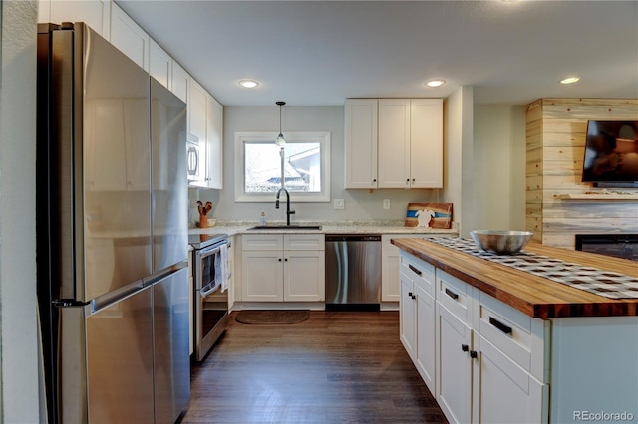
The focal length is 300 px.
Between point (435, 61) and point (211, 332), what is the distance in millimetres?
2861

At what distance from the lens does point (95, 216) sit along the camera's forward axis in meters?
1.02

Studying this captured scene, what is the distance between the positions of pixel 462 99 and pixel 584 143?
1676mm

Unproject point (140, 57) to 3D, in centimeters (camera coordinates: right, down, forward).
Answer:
(-117, -102, 200)

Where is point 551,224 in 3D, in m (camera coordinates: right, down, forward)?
(2.67, 0.14, 3.50)

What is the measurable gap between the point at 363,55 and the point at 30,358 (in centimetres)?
255

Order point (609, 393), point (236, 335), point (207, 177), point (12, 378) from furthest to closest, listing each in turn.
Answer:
point (207, 177), point (236, 335), point (609, 393), point (12, 378)

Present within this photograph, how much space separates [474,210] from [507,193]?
0.46m

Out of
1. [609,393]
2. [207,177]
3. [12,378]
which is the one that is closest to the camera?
[12,378]

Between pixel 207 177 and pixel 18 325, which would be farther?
pixel 207 177

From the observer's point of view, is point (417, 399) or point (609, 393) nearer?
point (609, 393)

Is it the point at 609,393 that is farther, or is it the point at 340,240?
the point at 340,240

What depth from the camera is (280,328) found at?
2.86 meters

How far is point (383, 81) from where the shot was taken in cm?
296

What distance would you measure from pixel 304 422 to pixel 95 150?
64.3 inches

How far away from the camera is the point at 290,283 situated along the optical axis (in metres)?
3.29

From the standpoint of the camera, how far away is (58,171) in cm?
96

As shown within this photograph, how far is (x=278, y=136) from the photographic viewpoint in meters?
3.46

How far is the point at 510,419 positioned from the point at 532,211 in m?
3.32

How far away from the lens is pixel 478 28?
6.75 ft

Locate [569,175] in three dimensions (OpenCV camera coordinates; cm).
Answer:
(288, -42, 350)

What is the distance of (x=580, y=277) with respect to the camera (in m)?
1.16

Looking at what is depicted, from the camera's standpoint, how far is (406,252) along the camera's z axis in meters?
2.19
